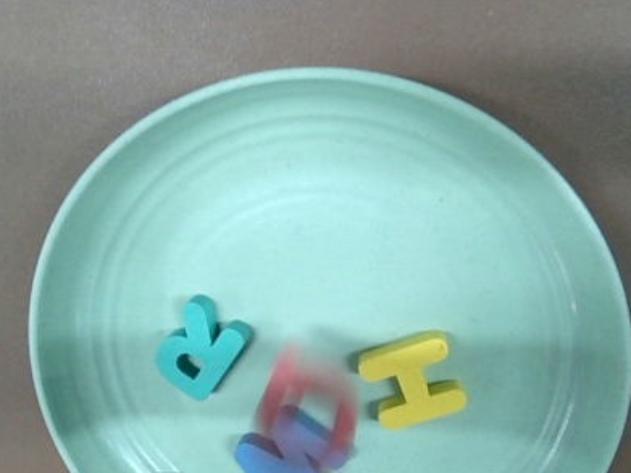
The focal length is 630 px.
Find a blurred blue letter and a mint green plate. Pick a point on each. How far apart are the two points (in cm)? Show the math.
Blurred blue letter: at (289, 464), depth: about 23.8 cm
Mint green plate: at (320, 173), depth: about 20.3 cm
Offset in the image plane: about 10.4 cm
Depth offset = 23.8 - 20.3 = 3.5 cm
Total distance = sqrt(offset in the image plane^2 + depth offset^2) = sqrt(10.4^2 + 3.5^2) = 11.0 cm
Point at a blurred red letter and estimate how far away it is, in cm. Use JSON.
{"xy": [312, 397], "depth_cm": 23.4}
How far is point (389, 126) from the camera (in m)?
0.189
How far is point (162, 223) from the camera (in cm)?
21.4
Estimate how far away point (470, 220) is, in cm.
20.0
